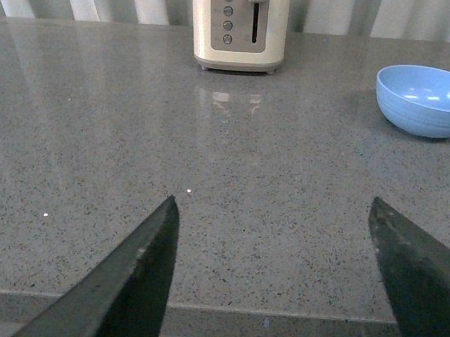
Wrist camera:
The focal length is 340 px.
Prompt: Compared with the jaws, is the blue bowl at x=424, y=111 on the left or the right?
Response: right

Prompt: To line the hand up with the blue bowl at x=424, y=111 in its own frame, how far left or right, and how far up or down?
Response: Right by 19.6 cm, down by 9.1 cm.

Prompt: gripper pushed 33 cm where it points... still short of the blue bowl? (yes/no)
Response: No.

